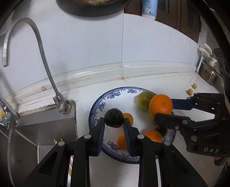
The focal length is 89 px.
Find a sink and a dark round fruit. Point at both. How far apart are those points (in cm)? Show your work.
Sink: pixel (43, 129), depth ~ 19.2 cm
Dark round fruit: pixel (114, 117), depth ~ 11.7 cm
Offset across the image ~ 22.9 cm
Depth offset = 19.2 - 11.7 = 7.5 cm
Total distance = sqrt(offset across the image**2 + depth offset**2) = sqrt(22.9**2 + 7.5**2) = 24.1 cm
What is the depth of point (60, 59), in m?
0.23
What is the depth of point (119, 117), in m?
0.12
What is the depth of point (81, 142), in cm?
6.8
